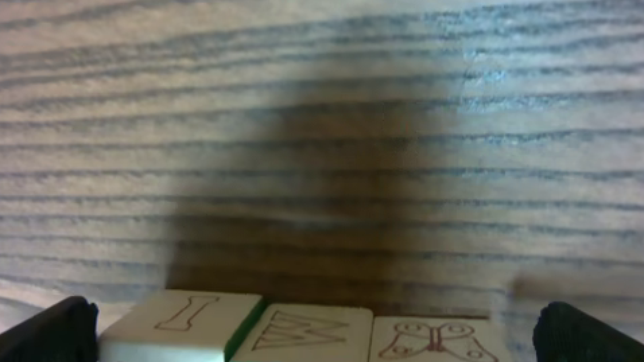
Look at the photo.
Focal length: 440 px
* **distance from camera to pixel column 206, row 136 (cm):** 12
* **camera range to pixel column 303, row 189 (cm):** 12
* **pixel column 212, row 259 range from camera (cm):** 12
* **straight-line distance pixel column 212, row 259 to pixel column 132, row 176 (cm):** 3
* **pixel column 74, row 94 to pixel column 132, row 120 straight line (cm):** 2
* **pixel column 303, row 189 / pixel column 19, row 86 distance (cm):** 9
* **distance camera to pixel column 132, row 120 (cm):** 12
